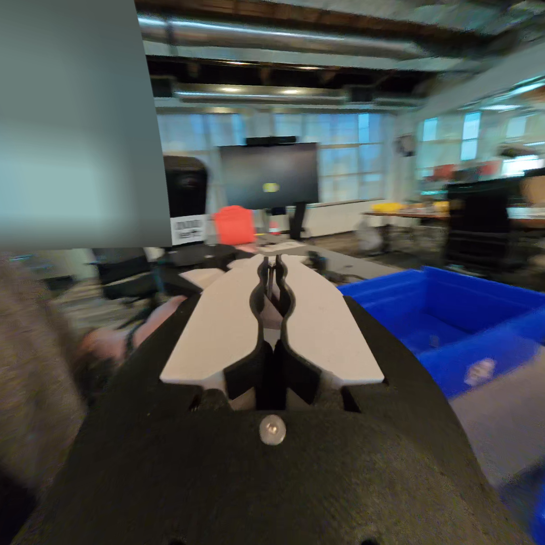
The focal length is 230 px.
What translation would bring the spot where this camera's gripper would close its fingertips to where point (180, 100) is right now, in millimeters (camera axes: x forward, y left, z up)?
(3474, 1457, 2721)

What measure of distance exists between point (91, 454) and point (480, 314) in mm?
554

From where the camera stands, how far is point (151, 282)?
1914 mm

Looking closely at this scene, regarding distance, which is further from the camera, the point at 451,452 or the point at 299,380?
the point at 299,380

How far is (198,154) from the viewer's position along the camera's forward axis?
15.076ft

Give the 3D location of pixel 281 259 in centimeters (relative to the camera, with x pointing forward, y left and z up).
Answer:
(11.9, -0.5, 0.7)

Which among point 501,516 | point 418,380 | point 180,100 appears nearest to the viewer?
point 501,516

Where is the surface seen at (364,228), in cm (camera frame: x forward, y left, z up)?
(365.2, -147.1, 70.1)

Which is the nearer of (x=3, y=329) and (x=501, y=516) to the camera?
(x=501, y=516)

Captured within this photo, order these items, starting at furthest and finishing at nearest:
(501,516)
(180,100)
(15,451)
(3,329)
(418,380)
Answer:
(180,100), (3,329), (15,451), (418,380), (501,516)

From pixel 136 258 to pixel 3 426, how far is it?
224.3 centimetres

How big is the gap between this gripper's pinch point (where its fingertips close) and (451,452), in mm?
113

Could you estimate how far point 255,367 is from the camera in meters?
0.071

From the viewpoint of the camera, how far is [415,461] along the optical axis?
4.5cm

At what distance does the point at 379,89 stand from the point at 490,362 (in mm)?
6147

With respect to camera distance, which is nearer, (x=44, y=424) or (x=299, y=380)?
(x=299, y=380)

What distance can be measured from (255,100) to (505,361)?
4.895 m

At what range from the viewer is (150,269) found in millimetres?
2226

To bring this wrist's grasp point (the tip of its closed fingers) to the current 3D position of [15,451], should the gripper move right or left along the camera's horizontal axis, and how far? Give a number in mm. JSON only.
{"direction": "left", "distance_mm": 194}

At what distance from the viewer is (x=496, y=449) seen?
0.243 metres

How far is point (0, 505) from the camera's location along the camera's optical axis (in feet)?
0.517

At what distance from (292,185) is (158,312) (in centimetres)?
389.5

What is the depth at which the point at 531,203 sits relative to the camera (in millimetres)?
1948

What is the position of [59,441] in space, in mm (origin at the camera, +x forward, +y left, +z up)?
(207, 193, -153)

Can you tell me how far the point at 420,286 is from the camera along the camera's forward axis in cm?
50.7

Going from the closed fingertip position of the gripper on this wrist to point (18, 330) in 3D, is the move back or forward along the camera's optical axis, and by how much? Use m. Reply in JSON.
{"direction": "forward", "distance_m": 0.068}

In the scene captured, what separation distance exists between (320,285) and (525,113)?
754.6cm
